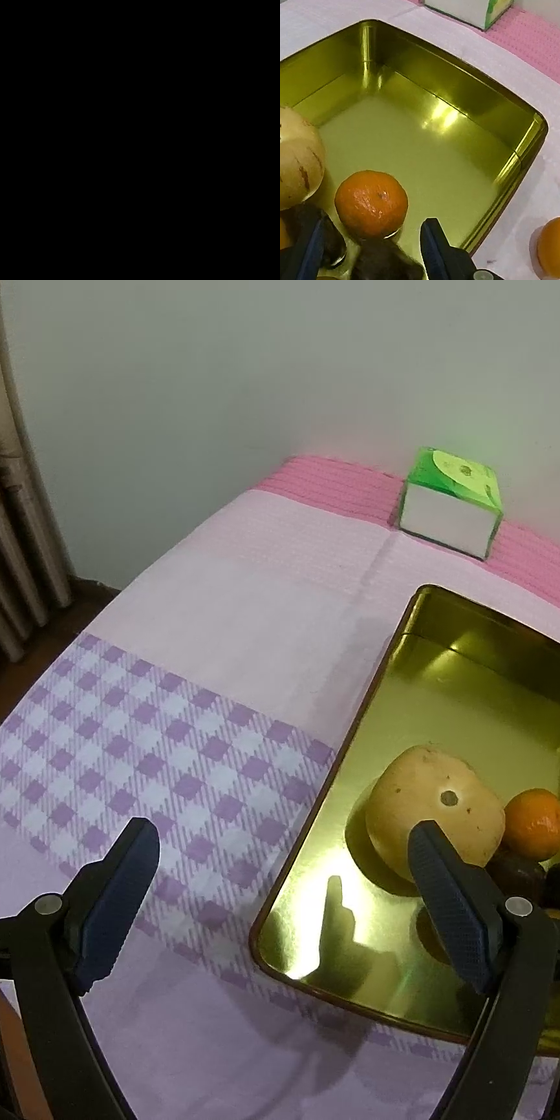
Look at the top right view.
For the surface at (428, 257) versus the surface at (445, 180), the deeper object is the surface at (445, 180).
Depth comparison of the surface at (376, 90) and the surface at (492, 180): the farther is the surface at (376, 90).
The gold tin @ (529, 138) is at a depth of 19.1 centimetres.
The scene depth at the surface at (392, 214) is 14.2 centimetres.
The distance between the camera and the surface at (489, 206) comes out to 18.3 centimetres.
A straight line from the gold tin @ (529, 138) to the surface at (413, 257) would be 11.6 centimetres long.
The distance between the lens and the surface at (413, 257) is 15.6 centimetres.
